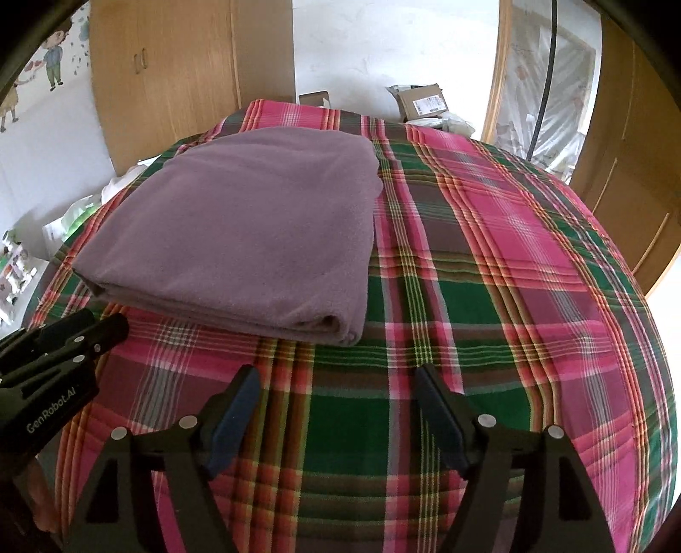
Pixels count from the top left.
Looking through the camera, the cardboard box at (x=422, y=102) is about 84.6 cm away.
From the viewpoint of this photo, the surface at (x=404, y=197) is 23.4 cm away.
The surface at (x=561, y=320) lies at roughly 14.3 cm from the camera.
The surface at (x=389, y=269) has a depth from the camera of 17.1 cm.
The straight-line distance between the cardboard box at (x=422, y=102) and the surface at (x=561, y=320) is 112.0 cm.
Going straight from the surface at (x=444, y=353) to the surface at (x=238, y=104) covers 91.6 cm.
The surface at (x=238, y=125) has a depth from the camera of 36.3 cm.
